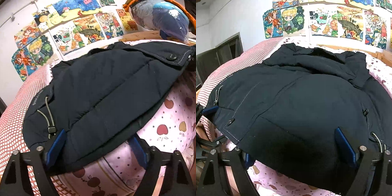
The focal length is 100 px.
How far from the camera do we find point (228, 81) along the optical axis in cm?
22.7

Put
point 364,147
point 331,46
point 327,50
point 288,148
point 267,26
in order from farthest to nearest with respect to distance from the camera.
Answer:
point 267,26
point 331,46
point 327,50
point 288,148
point 364,147

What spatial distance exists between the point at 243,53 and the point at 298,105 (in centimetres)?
62.0

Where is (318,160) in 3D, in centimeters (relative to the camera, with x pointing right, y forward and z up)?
(2.5, 8.6, -6.5)

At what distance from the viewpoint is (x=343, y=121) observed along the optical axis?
11.4cm

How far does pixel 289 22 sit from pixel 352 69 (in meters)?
0.885

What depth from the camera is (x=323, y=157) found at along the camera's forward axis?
0.088 meters

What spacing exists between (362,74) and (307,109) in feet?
0.940

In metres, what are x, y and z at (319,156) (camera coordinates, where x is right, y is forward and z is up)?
(0.026, 0.088, -0.062)

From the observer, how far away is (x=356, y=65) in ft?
1.100

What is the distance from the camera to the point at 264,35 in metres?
0.998

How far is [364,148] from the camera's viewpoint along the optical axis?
6.1cm

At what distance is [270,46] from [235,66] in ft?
0.912

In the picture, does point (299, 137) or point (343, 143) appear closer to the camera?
point (343, 143)

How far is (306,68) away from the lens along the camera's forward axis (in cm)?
31.4

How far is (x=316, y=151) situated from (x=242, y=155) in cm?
7.4

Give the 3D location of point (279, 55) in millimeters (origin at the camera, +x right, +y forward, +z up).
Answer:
(-73, 450, 205)

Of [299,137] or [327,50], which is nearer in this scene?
[299,137]

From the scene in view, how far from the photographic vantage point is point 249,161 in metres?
0.070

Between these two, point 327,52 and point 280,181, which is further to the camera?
point 327,52

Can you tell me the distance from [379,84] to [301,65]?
260mm

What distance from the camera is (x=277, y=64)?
14.59 inches

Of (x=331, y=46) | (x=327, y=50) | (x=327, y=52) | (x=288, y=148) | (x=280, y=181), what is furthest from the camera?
(x=331, y=46)
